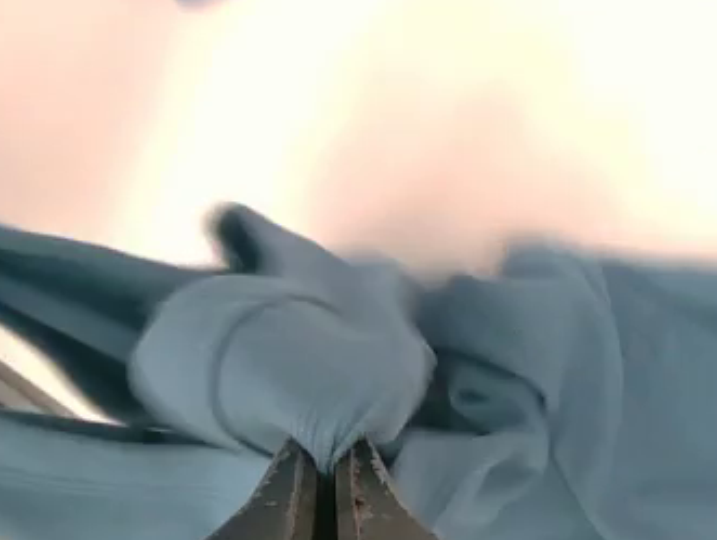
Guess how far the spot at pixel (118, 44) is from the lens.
approx. 16.9 in

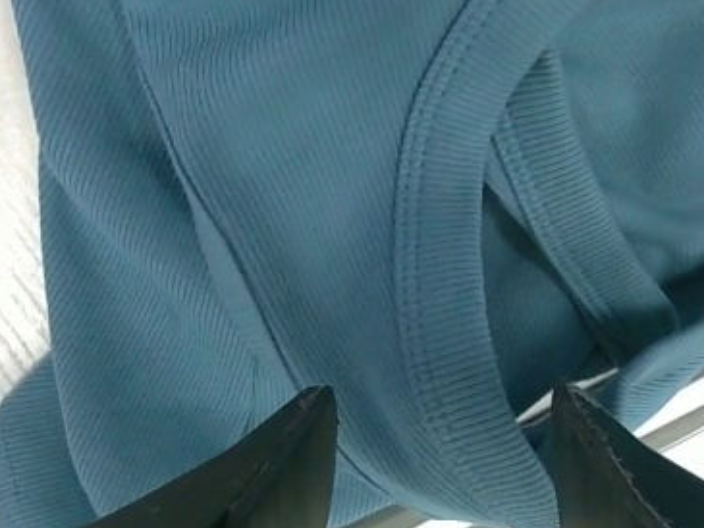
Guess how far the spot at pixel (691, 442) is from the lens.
approx. 9.4 in

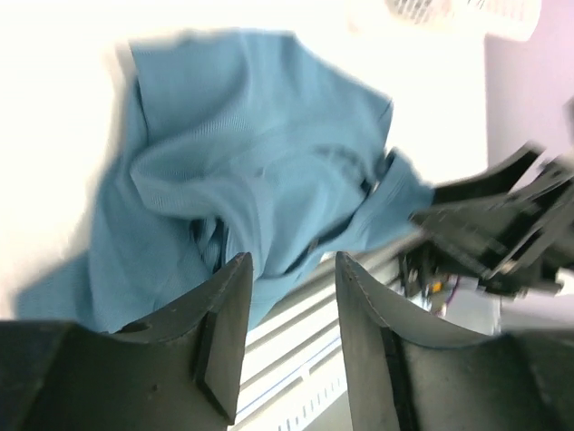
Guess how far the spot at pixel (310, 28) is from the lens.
approx. 13.3 in

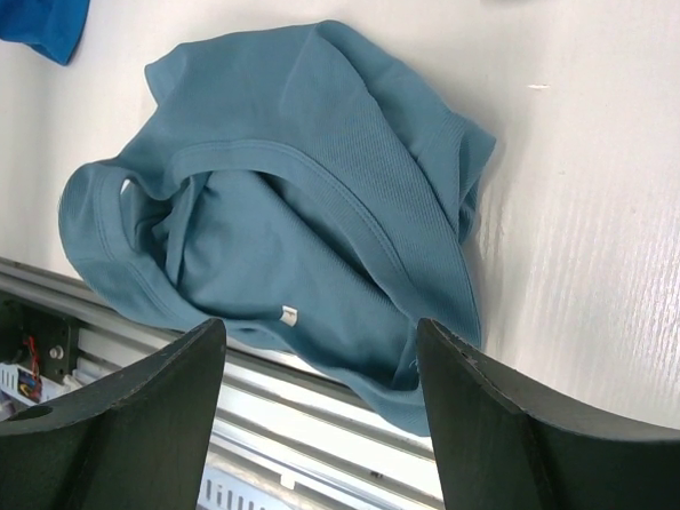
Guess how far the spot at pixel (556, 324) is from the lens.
approx. 9.4 in

